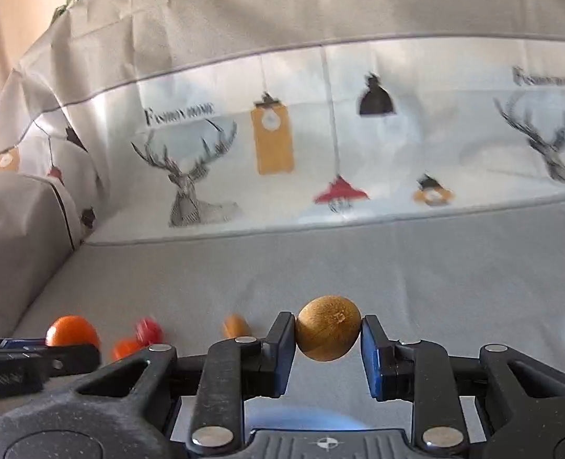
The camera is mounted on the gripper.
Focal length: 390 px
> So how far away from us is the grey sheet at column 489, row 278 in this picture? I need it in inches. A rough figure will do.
Roughly 15 inches.
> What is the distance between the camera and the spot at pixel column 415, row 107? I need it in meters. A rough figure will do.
Maybe 0.56 meters.
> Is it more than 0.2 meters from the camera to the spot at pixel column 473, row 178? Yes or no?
yes
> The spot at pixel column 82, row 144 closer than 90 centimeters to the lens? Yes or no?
yes
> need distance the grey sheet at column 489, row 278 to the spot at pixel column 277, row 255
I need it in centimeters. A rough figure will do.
It's about 27 centimeters.
